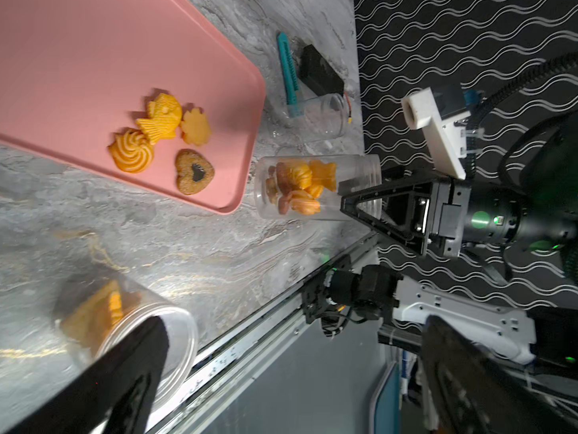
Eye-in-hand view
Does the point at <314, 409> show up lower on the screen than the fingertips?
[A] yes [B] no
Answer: [A] yes
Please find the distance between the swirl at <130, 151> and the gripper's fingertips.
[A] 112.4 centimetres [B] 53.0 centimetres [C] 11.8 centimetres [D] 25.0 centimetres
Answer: [D] 25.0 centimetres
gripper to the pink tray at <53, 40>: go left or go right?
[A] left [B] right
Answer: [A] left
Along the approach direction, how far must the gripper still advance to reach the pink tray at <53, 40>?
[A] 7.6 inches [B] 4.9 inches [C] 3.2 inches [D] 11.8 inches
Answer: [A] 7.6 inches
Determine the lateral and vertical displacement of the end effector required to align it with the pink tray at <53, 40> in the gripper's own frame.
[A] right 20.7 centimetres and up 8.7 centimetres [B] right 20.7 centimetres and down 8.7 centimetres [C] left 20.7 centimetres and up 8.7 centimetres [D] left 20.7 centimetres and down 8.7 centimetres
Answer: [C] left 20.7 centimetres and up 8.7 centimetres
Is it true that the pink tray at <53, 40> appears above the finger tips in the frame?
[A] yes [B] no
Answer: [A] yes
